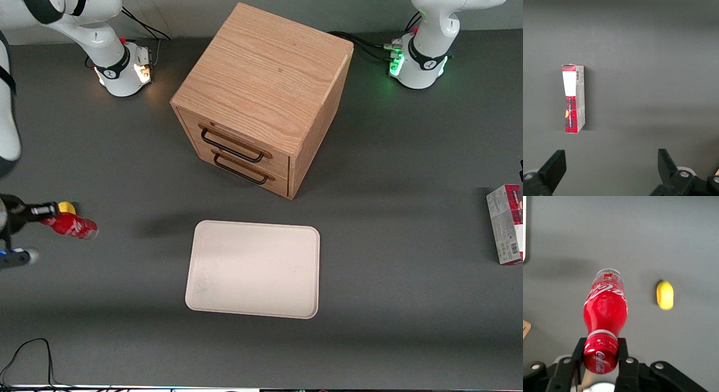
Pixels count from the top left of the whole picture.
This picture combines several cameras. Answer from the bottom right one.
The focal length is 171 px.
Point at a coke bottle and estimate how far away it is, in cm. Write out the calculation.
Pixel: (605, 308)
Edges: (584, 321), (625, 321)
Apparent size = 625 - 584 = 41 px
Real size ≈ 4.2 cm
Distance = focal length × real size / apparent size = 171 × 4.2 / 41 = 17.5 cm
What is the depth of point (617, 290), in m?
0.195
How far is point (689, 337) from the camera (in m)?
0.595
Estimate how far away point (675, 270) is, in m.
0.486
